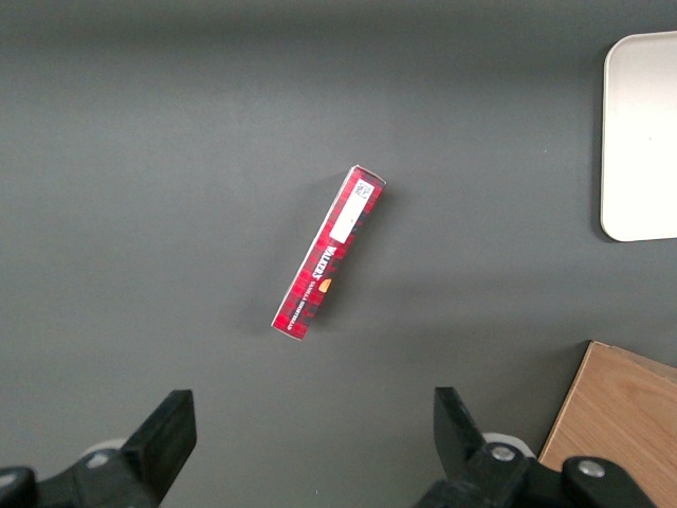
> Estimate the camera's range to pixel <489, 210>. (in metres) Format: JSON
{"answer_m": 0.553}
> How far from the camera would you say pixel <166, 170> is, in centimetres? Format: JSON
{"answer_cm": 53.8}
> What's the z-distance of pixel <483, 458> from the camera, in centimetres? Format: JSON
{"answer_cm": 9.6}
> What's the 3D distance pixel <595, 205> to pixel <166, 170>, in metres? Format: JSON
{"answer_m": 0.578}
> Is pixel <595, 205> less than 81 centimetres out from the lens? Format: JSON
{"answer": true}
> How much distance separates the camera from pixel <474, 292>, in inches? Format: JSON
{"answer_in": 22.5}
